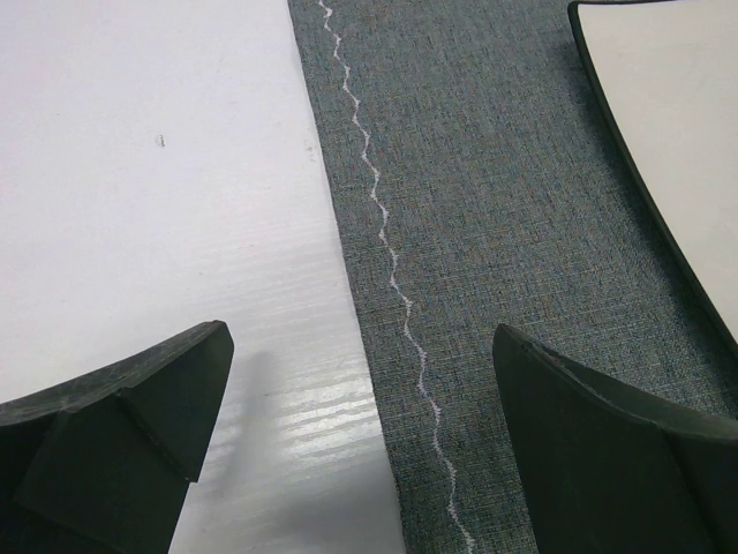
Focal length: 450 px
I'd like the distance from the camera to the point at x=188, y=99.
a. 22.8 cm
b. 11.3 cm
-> a
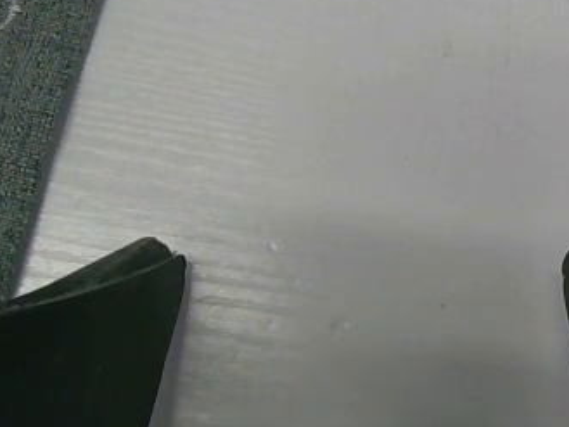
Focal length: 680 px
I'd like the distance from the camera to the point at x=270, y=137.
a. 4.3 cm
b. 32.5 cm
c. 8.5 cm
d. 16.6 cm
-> d
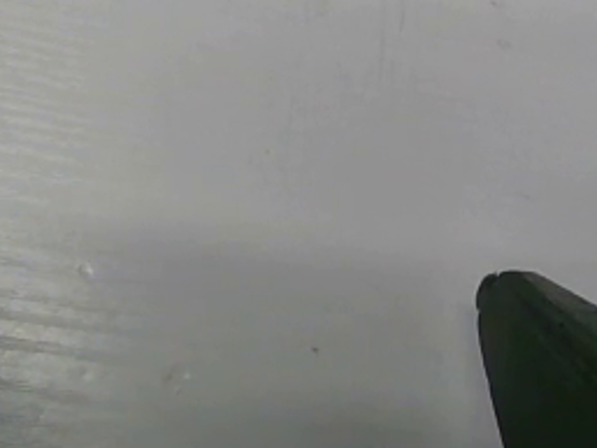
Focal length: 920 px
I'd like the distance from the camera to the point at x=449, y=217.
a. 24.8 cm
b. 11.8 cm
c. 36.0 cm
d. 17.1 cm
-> d
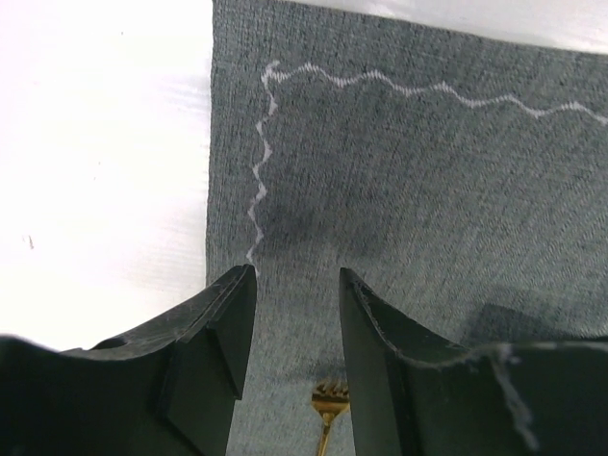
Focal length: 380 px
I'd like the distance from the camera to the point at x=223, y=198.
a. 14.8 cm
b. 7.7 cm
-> a
